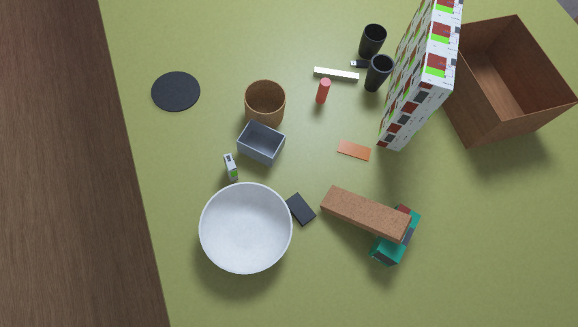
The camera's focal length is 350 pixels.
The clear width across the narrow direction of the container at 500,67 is 0.166 meters.
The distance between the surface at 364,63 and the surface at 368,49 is 0.029 meters.
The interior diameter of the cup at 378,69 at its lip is 0.039 meters.
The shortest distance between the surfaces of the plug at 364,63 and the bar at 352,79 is 0.026 meters.
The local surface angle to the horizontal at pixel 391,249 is 0 deg.
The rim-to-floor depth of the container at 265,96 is 0.058 meters.
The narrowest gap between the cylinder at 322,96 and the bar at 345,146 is 0.086 meters.
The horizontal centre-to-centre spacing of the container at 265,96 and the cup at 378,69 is 0.236 meters.
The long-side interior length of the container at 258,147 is 0.068 meters.
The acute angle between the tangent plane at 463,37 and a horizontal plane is 90 deg.
